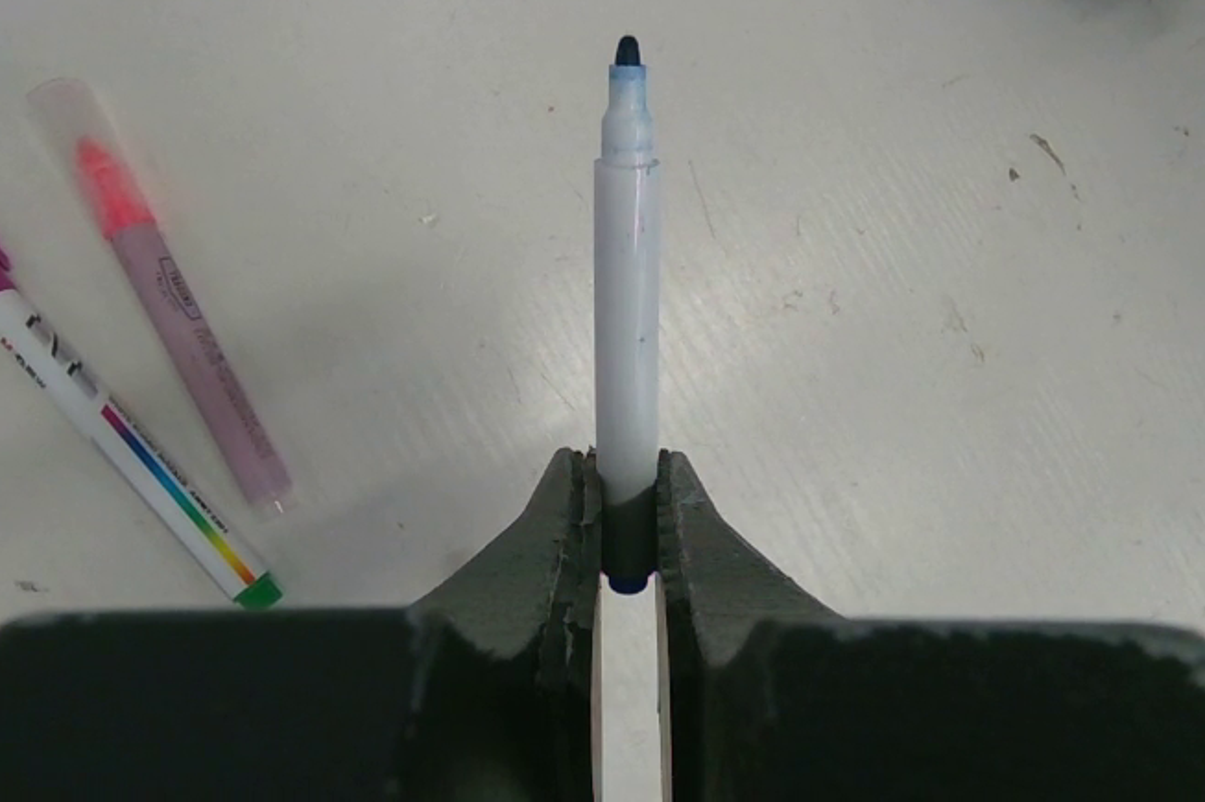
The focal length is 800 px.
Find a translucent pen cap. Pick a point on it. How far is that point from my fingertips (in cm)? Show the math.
Where the fingertips would meet: pixel (634, 465), depth ≈ 14.9 cm
Translucent pen cap: pixel (65, 106), depth ≈ 20.0 cm
Ahead = object depth - fingertip depth = 20.0 - 14.9 = 5.1 cm
Right of the fingertips ≈ -14.4 cm
Down from the fingertips ≈ -8.4 cm
Straight-line distance = sqrt(ahead^2 + right^2 + down^2) = sqrt(5.1^2 + (-14.4)^2 + (-8.4)^2) = 17.4 cm
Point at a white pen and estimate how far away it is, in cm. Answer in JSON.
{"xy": [624, 166], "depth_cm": 10.3}
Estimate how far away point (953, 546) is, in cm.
24.8
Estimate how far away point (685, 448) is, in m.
0.231
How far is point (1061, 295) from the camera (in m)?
0.260
